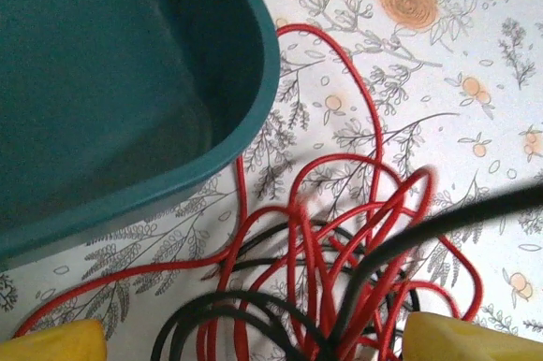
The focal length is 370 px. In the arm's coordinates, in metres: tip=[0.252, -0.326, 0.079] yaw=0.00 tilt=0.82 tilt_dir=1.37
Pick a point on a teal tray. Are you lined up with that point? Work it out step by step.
Teal tray: pixel (257, 89)
Going straight down, the gripper lands at: (225, 334)
Error right in the picture ≈ 0.002 m
Error up in the picture ≈ 0.071 m
Picture right, in the arm's axes = (cos(yaw), sin(yaw)) = (cos(0.00), sin(0.00)) = (1.000, 0.000)
Picture up, in the arm's axes = (-sin(yaw), cos(yaw)) = (0.000, 1.000)
Move = error right × picture right + error up × picture up = 0.002 × (1.000, 0.000) + 0.071 × (0.000, 1.000) = (0.002, 0.071) m
New position = tip + move = (0.252, -0.326) + (0.002, 0.071) = (0.254, -0.255) m
Length of the move = √(0.002² + 0.071²) = 0.071 m
Lined up (within 0.02 m)? 0.071 ≥ 0.02, so no
